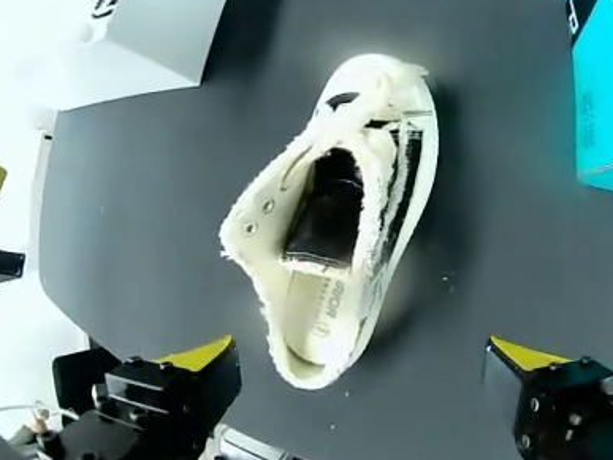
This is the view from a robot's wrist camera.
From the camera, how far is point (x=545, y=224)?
~21.3 cm.
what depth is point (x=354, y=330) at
~20.9 cm.
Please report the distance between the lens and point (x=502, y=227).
~22.7 cm.
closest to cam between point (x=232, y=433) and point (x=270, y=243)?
Point (x=270, y=243).
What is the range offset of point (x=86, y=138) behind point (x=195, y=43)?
~11.6 cm.
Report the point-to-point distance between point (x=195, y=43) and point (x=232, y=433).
~107.2 cm.
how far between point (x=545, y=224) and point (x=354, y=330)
~17.1 cm.
